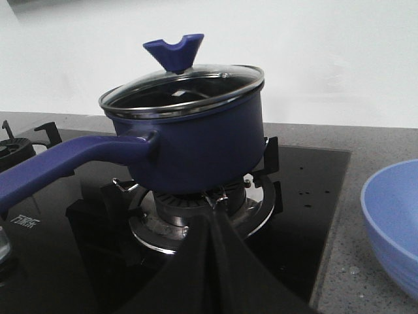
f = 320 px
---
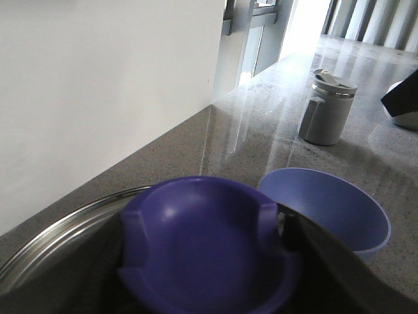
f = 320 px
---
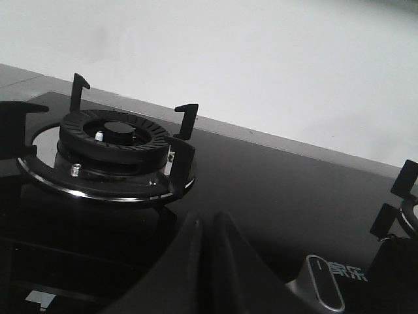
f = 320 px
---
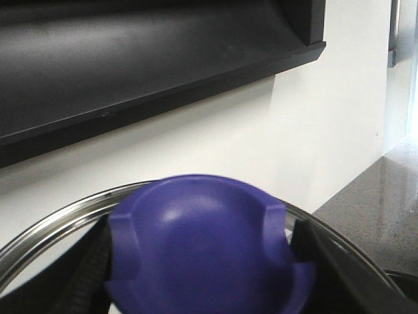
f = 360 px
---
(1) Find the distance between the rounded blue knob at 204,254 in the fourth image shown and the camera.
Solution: Looks like 11.4 centimetres.
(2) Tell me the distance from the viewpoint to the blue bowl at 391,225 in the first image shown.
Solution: Estimated at 27.5 centimetres.
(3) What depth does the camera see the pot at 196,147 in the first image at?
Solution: Estimated at 28.0 centimetres.
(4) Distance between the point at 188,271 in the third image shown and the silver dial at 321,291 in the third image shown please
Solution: About 13.3 centimetres.
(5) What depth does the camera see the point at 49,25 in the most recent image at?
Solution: It's roughly 27.0 centimetres from the lens.
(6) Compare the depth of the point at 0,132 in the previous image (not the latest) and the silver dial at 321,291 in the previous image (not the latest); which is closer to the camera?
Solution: The silver dial at 321,291 in the previous image (not the latest) sits closer.
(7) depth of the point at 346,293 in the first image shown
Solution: I'd say 26.1 centimetres.
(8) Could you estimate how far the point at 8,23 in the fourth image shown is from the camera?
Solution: Roughly 25.3 centimetres.
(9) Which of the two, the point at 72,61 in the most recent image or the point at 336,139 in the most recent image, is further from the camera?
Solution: The point at 336,139 in the most recent image is further.
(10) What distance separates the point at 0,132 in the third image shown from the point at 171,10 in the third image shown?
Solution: That's roughly 37.2 centimetres.
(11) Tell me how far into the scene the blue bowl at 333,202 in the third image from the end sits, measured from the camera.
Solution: Approximately 43.8 centimetres.
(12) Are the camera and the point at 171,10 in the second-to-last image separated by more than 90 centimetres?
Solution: nope
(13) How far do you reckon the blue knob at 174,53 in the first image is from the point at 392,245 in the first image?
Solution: Straight line: 23.7 centimetres.
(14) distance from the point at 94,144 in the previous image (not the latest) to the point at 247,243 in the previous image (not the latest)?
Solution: 23.2 centimetres
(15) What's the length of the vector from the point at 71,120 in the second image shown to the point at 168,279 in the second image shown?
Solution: The distance is about 33.5 centimetres.
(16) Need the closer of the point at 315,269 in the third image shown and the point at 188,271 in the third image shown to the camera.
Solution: The point at 188,271 in the third image shown is closer.
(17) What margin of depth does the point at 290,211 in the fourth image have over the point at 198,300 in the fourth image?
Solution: The point at 290,211 in the fourth image is 7.4 centimetres farther back.
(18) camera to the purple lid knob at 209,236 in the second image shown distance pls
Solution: 10.7 centimetres or so.
